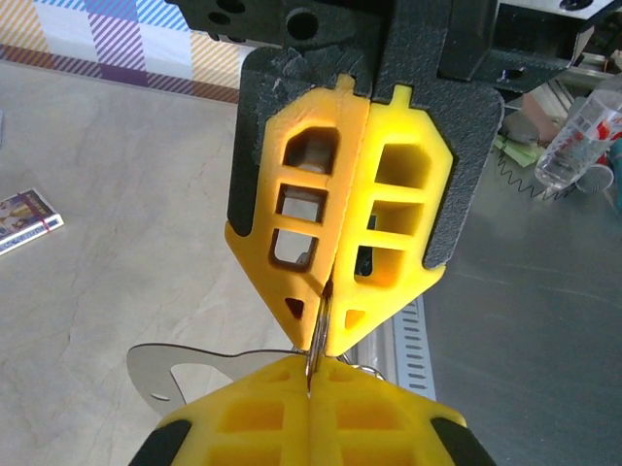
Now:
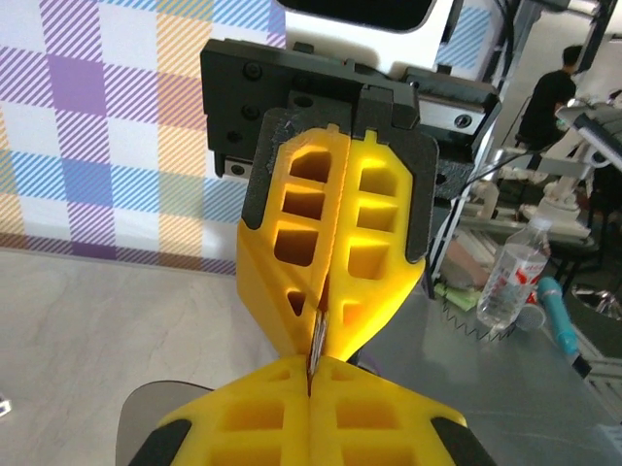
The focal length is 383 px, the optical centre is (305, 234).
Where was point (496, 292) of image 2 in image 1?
[565, 148]
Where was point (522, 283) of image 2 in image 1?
[600, 139]
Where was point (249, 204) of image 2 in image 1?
moved
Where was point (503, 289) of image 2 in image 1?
[576, 145]
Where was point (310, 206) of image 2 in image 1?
moved
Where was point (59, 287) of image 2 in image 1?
[93, 111]
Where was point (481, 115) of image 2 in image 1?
moved
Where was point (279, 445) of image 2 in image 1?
on the gripper
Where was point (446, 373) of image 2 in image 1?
[491, 226]
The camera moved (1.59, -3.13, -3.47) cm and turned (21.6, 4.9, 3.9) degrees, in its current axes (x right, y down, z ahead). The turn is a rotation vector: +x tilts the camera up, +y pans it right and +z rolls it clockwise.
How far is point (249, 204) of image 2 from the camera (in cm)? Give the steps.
In image 1: it moved, so can't triangulate
Estimated depth ≈ 10.3 cm
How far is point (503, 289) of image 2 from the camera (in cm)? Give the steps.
In image 1: (576, 145)
Lens distortion: small
Corrected for the turn = (576, 145) rotated by (-21.6, -4.9, -3.9) degrees = (523, 276)
Parallax in x = 523 - 503 = 20 px
Pixels from centre = 523 - 305 = 218 px
Depth = (focal length · move right - pixels from centre · move ahead) / parallax = (383 · 1.59 - 218 · (-3.47)) / 20 = (608.97 - (-756.46)) / 20 = 1365.43 / 20 = 68.3 cm
